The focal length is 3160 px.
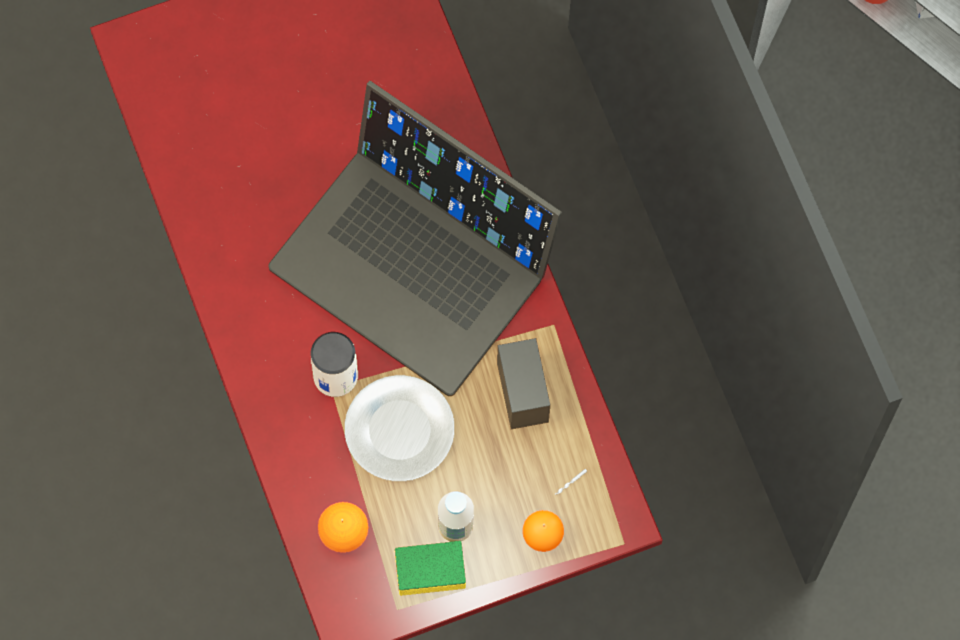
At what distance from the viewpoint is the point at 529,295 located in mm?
4782

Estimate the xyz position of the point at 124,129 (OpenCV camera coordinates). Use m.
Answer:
(-0.634, -0.340, 5.631)

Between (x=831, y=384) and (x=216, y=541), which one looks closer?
(x=831, y=384)

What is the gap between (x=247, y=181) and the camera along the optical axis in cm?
484.6

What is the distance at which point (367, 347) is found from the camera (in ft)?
15.63

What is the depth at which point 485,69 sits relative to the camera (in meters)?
5.67

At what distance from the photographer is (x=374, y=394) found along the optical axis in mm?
4730

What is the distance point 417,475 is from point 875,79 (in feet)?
4.71

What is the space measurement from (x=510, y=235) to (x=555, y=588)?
2.850 feet

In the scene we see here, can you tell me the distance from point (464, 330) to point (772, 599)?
0.93m

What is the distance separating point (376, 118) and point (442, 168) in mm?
125

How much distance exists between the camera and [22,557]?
5385 millimetres

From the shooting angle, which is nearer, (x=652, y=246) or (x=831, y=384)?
(x=831, y=384)

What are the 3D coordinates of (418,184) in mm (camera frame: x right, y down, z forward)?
(-94, -206, 4802)

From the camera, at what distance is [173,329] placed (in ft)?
18.09

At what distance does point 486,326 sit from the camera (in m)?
4.76

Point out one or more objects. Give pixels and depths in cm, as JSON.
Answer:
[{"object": "bottle", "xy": [455, 516], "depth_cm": 456.6}, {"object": "block", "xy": [523, 383], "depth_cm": 465.4}]
